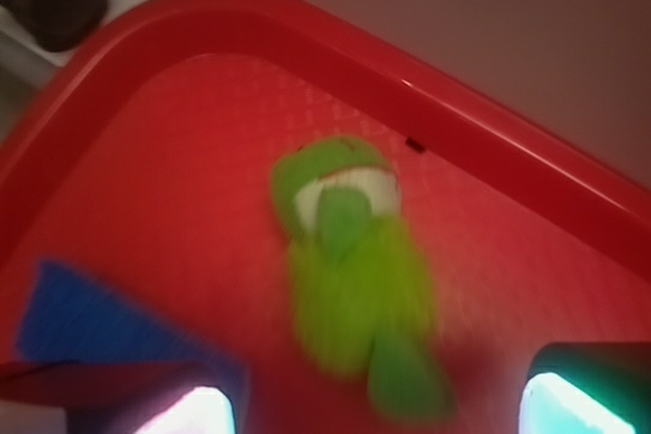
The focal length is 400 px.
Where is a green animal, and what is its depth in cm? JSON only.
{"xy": [363, 290], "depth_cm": 8.9}
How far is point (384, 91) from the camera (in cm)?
13.2
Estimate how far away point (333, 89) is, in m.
0.14
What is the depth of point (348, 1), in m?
0.13
